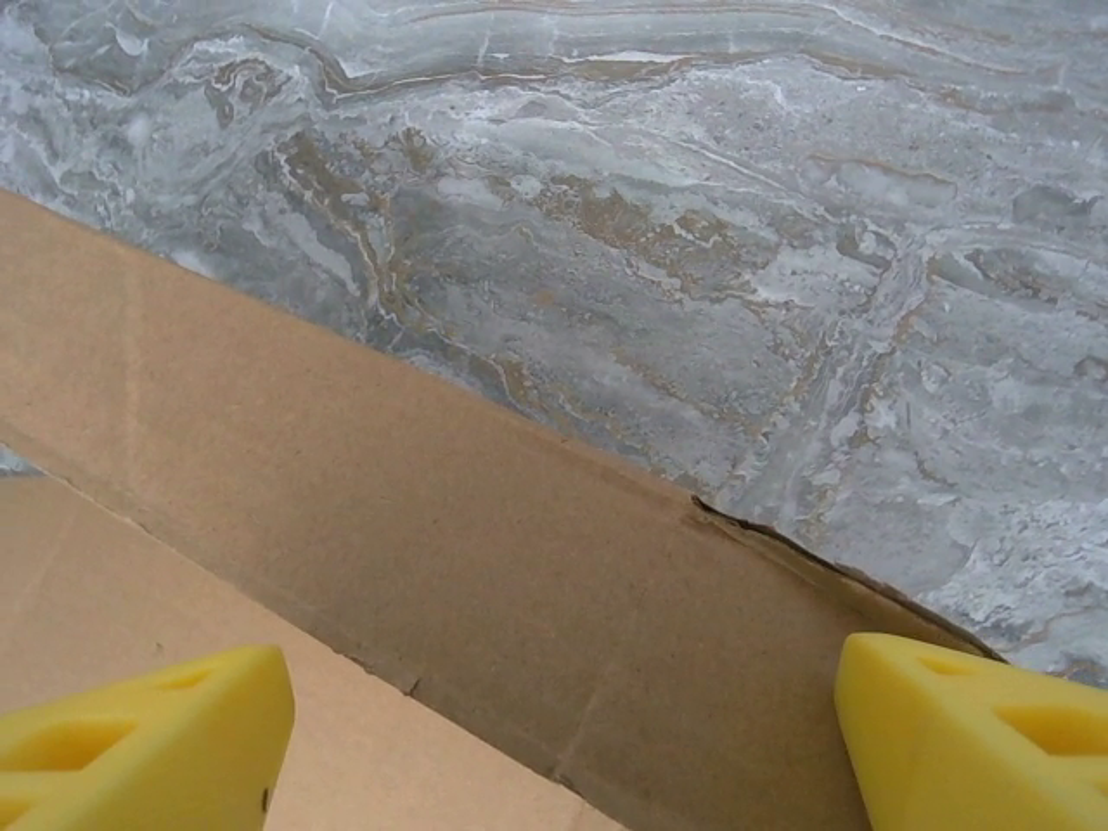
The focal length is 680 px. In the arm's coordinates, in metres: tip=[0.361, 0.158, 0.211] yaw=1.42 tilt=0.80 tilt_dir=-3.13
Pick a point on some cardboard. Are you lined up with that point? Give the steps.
Cardboard: at (641, 641)
Going straight down, the gripper lands at: (577, 670)
Gap right in the picture ~ 0.009 m
Gap up in the picture ~ 0.004 m
Picture right, in the arm's axes = (cos(yaw), sin(yaw)) = (cos(1.42), sin(1.42)) = (0.150, 0.989)
Picture up, in the arm's axes = (-sin(yaw), cos(yaw)) = (-0.989, 0.150)
Move = gap right * picture right + gap up * picture up = 0.009 * (0.150, 0.989) + 0.004 * (-0.989, 0.150) = (-0.003, 0.010) m
Target = tip + move = (0.361, 0.158) + (-0.003, 0.010) = (0.358, 0.168) m
Length of the move = sqrt((-0.003)**2 + 0.010**2) = 0.010 m
Lined up (within 0.02 m)? 0.010 < 0.02, so yes
